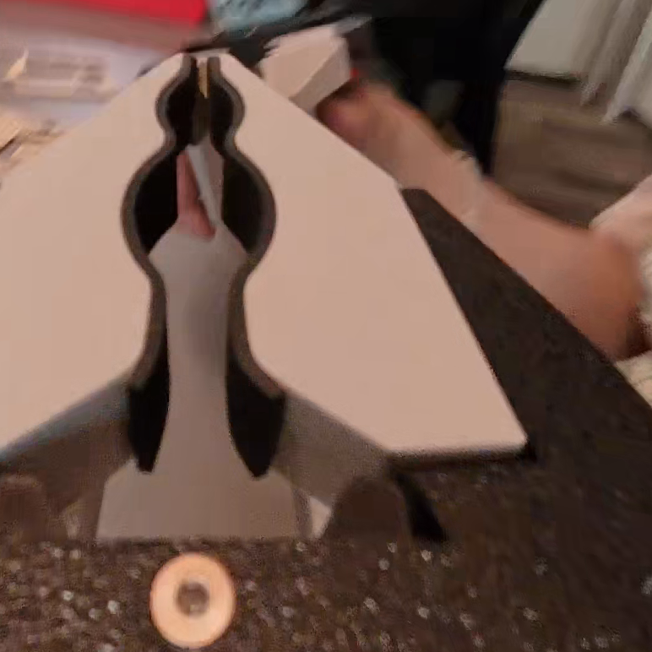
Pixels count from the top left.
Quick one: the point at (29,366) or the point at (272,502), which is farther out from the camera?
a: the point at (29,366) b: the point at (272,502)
b

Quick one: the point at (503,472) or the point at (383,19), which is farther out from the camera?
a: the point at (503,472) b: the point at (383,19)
b

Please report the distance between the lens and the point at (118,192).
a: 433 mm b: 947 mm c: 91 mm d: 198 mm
c

